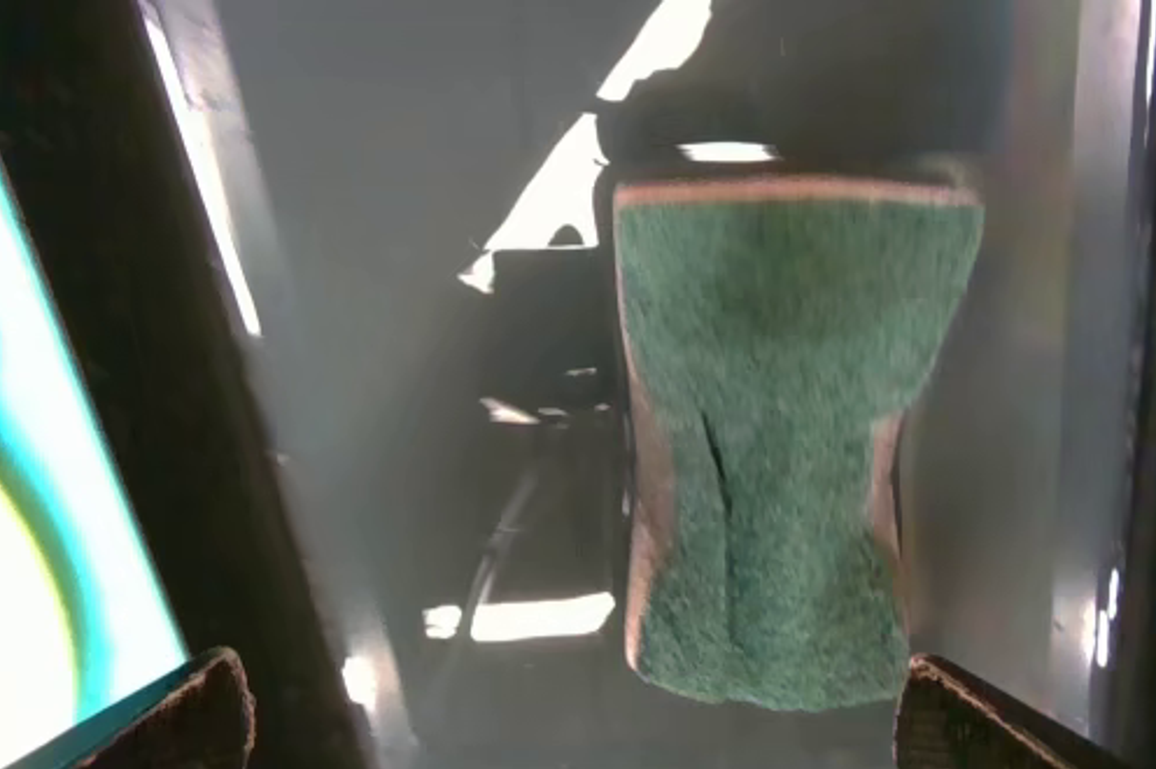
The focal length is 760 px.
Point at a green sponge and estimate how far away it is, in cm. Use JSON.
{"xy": [774, 443], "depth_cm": 12.2}
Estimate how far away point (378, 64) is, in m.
0.13
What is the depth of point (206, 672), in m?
0.09
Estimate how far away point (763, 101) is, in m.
0.13
